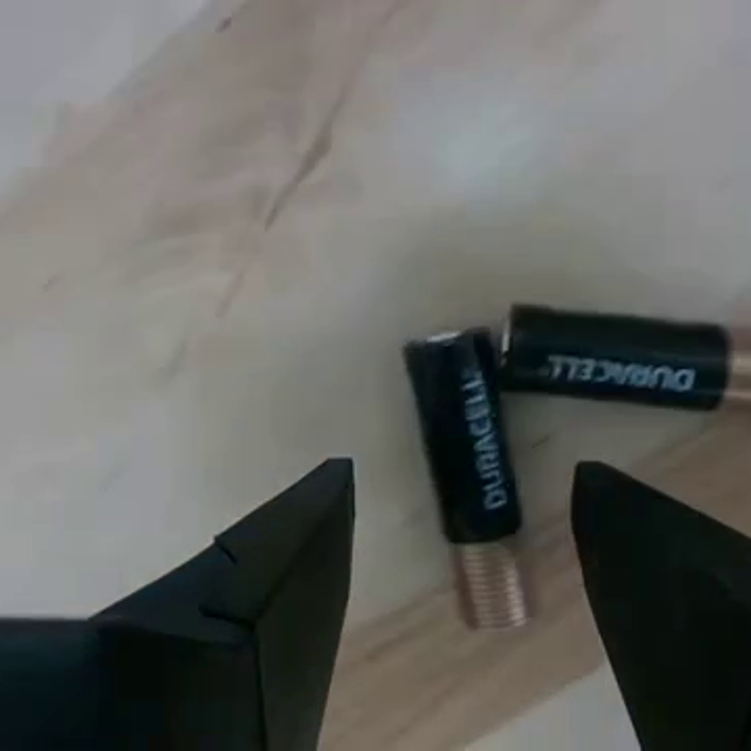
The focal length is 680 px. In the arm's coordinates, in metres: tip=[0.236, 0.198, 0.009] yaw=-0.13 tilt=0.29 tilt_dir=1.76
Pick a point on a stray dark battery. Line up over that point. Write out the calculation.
Stray dark battery: pixel (451, 357)
Going straight down, the gripper lands at: (467, 500)
Error right in the picture ≈ -0.002 m
Error up in the picture ≈ 0.024 m
Picture right, in the arm's axes = (cos(yaw), sin(yaw)) = (cos(-0.13), sin(-0.13)) = (0.992, -0.130)
Picture up, in the arm's axes = (-sin(yaw), cos(yaw)) = (0.130, 0.992)
Move = error right × picture right + error up × picture up = -0.002 × (0.992, -0.130) + 0.024 × (0.130, 0.992) = (0.001, 0.024) m
New position = tip + move = (0.236, 0.198) + (0.001, 0.024) = (0.237, 0.222) m
Distance to move = √(0.001² + 0.024²) = 0.024 m
Lined up to begin with (within 0.02 m)? 0.024 ≥ 0.02, so no
